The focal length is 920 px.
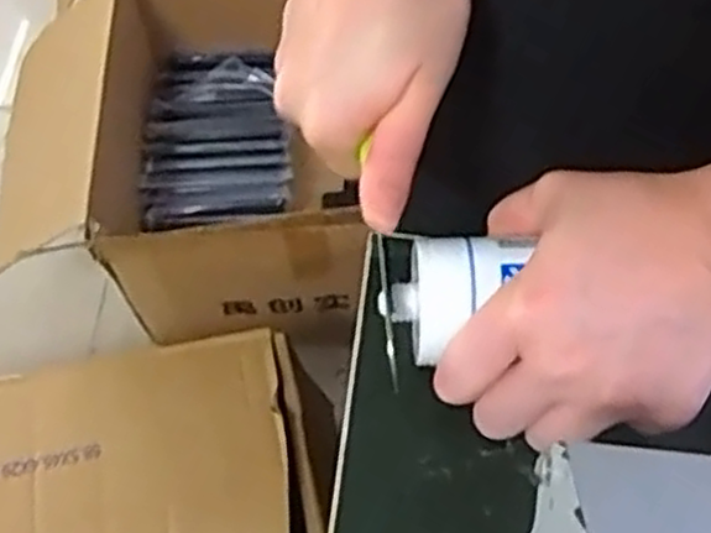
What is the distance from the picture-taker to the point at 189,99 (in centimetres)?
130.1

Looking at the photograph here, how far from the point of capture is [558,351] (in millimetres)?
302

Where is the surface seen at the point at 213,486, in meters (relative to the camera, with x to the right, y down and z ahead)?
(-0.124, 0.192, 0.802)

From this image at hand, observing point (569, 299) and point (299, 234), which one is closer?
point (569, 299)

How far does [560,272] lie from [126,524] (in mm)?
588

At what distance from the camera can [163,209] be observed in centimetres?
123.7

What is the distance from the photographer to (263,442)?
825 millimetres

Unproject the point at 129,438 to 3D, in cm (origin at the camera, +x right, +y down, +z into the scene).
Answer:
(-20.3, 15.5, 82.8)

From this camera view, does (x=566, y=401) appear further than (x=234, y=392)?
No

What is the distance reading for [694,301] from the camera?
0.974ft

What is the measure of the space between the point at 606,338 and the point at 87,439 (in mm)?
632

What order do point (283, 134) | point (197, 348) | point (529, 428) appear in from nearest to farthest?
1. point (529, 428)
2. point (197, 348)
3. point (283, 134)

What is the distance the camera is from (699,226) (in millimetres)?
288

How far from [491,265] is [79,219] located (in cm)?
72.8

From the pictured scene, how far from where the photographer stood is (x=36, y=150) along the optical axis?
1095 mm

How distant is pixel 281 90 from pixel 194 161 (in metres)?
0.932

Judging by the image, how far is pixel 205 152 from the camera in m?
1.280

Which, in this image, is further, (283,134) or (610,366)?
(283,134)

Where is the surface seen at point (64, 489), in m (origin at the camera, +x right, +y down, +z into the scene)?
(-0.251, 0.193, 0.800)

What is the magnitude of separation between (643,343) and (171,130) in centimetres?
107.1

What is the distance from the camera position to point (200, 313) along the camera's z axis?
1.105 m

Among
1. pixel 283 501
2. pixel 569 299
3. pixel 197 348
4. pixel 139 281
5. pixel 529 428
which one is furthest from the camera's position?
pixel 139 281

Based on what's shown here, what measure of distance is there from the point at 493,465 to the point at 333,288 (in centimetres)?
70.4
